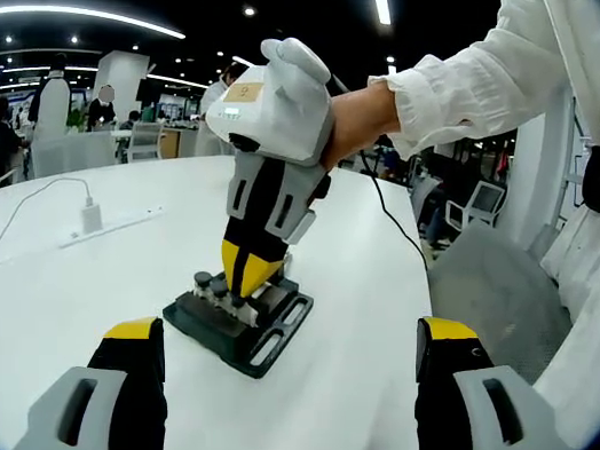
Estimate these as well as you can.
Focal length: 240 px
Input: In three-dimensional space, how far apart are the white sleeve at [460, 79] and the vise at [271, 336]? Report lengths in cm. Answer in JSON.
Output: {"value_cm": 33.4}
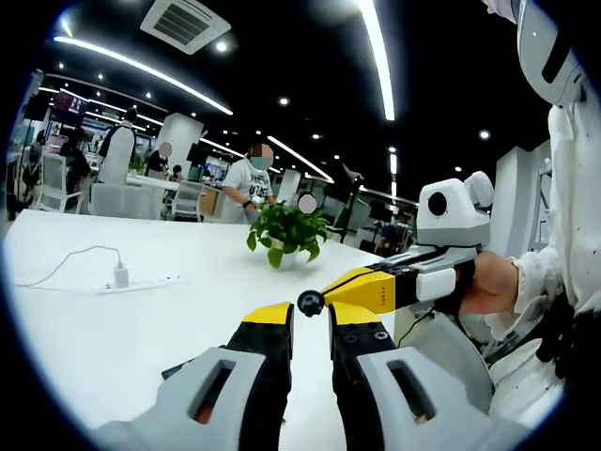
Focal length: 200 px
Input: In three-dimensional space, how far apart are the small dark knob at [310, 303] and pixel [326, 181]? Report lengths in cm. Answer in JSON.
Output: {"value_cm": 559.0}
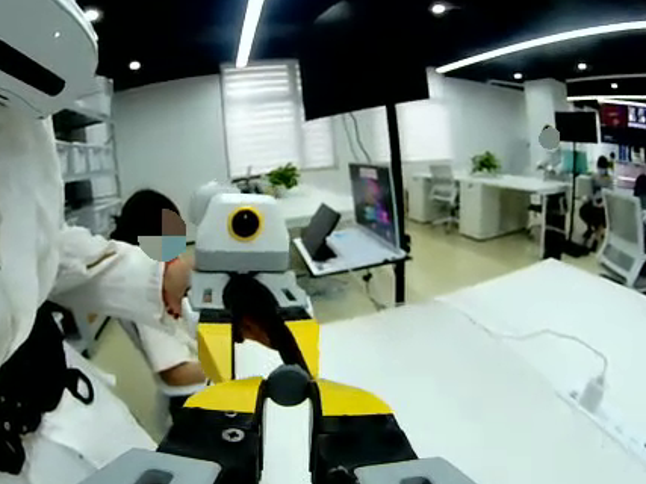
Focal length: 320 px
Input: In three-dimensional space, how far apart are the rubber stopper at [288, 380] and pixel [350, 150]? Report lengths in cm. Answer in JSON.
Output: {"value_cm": 470.2}
